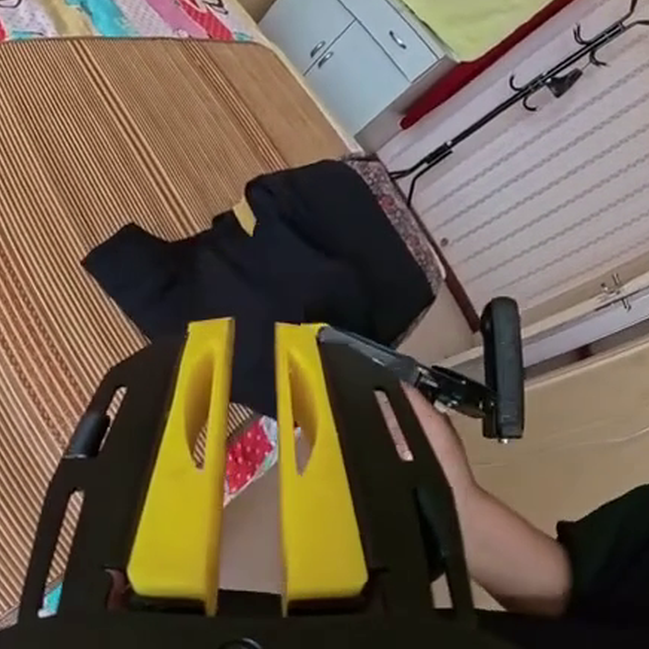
### Point 182,207 or point 36,346, which one's closer?
point 36,346

### I'd like the distance from the camera to point 527,271. [m] Leave out the unit.
2.06

### Range to point 526,140? [m] Leave out the unit.
1.76

### What's the depth of point 575,277 in this frame? [m] Leave out the unit.
1.93

### What is the depth value of point 584,216? [m] Leave out the unit.
1.78

### depth from camera for point 554,249
[m] Leave out the unit.
1.94

